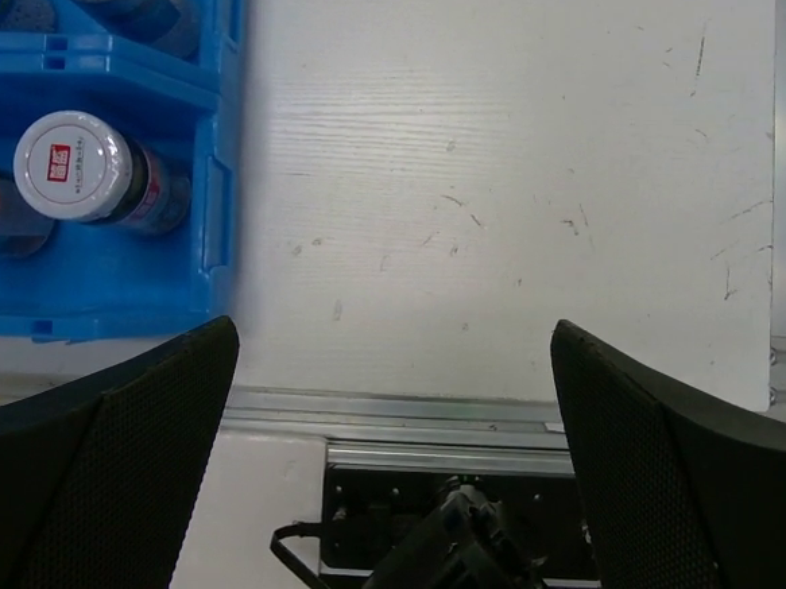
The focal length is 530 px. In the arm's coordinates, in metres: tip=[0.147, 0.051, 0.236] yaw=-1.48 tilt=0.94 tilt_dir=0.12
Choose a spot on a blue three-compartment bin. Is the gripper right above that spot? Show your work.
Blue three-compartment bin: at (100, 282)
Where the gripper would land: (415, 313)
Offset right in the image ≈ -0.230 m
Offset up in the image ≈ 0.019 m
Image right, in the arm's axes = (cos(yaw), sin(yaw)) = (cos(-1.48), sin(-1.48)) = (0.091, -0.996)
Image up, in the arm's axes = (-sin(yaw), cos(yaw)) = (0.996, 0.091)
Move = offset right × image right + offset up × image up = -0.230 × (0.091, -0.996) + 0.019 × (0.996, 0.091) = (-0.002, 0.231) m
Goal = tip + move = (0.147, 0.051) + (-0.002, 0.231) = (0.145, 0.282) m
Distance to move = √((-0.002)² + 0.231²) = 0.231 m
Lined up (within 0.02 m)? 0.231 ≥ 0.02, so no
